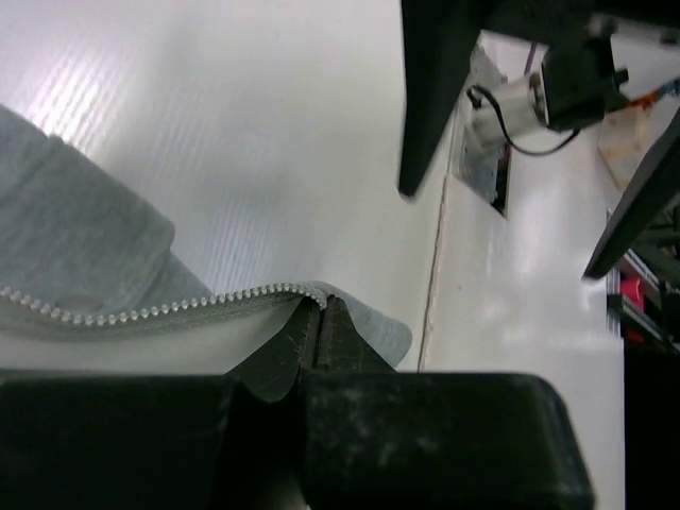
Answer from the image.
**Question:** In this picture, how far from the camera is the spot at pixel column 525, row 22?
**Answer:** About 16.2 cm

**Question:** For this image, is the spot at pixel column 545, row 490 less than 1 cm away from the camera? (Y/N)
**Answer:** N

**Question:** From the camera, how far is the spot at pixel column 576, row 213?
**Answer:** About 71.4 cm

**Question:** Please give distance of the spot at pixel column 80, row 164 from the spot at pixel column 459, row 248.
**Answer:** About 37.1 cm

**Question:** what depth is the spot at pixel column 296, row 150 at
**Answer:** About 33.4 cm

